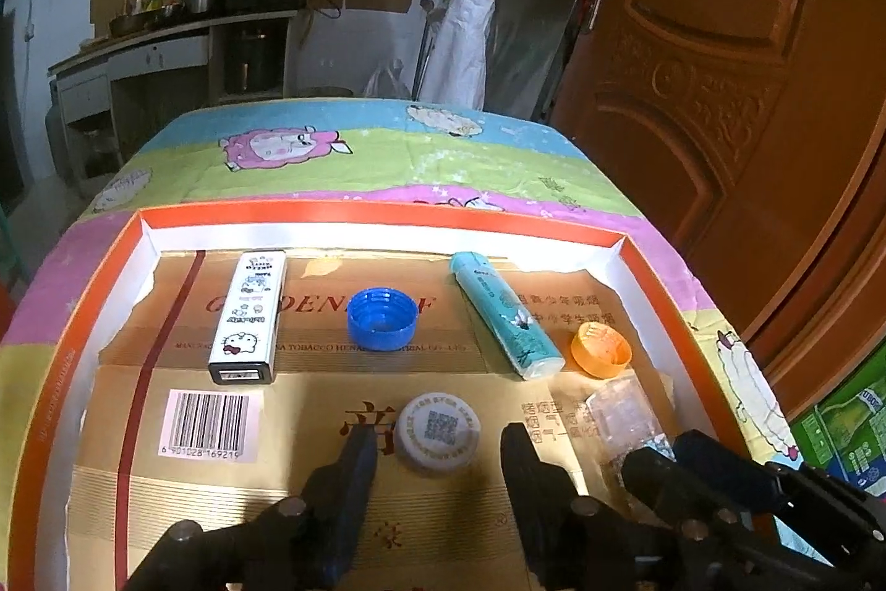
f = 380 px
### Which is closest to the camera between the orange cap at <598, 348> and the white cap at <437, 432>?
The white cap.

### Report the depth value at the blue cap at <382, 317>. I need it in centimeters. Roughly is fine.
~17 centimeters.

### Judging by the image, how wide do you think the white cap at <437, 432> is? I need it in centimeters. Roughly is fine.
~3 centimeters.

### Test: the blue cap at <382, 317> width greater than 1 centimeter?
Yes.

